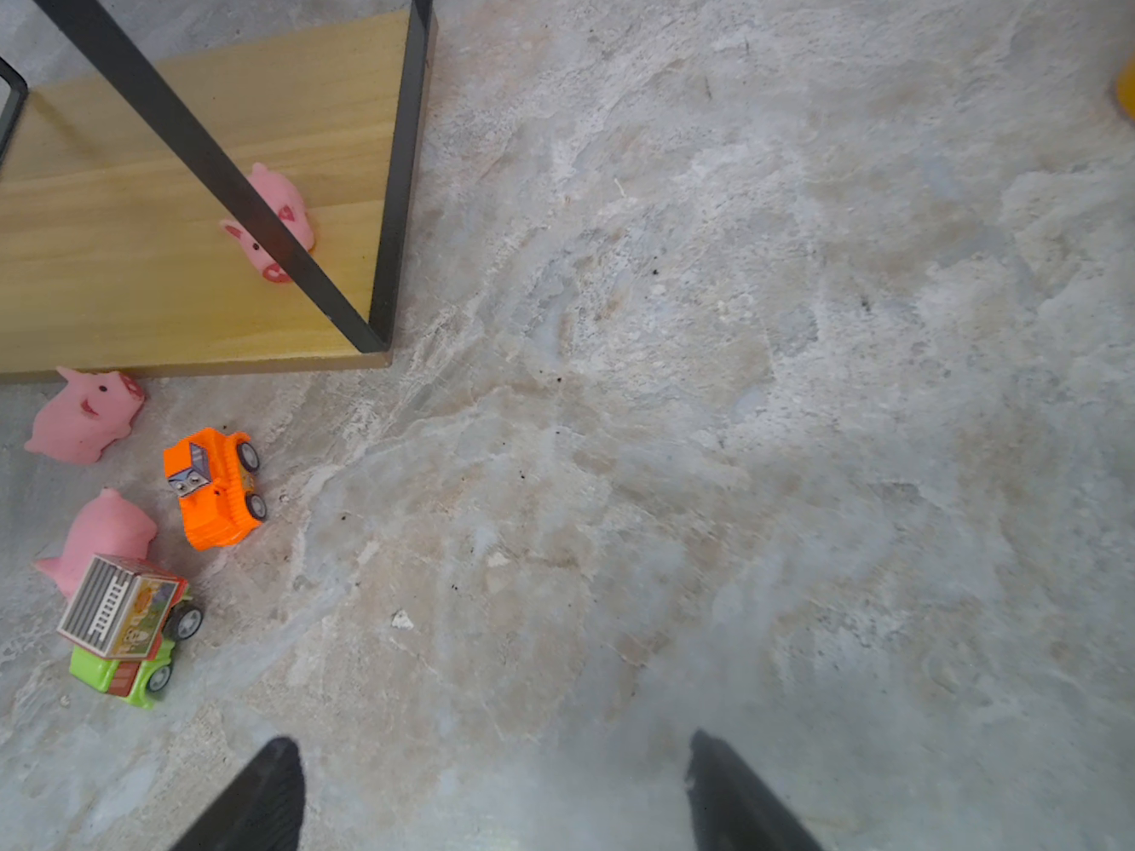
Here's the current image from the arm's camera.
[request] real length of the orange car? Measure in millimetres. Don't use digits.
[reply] forty-six millimetres
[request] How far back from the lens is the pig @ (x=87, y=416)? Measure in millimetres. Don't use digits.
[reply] two hundred fifty-nine millimetres
